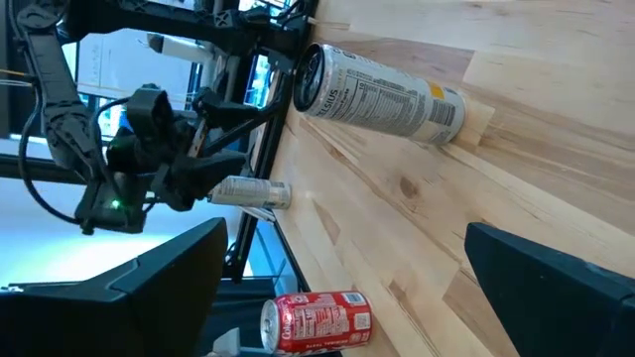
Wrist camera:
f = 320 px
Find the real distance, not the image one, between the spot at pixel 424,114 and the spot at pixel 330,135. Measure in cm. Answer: 27.4
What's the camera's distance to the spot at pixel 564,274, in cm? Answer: 7.0
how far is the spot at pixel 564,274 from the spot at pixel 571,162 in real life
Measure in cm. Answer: 19.8
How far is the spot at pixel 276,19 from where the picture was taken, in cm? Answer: 65.8
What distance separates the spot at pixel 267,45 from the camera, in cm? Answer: 65.7
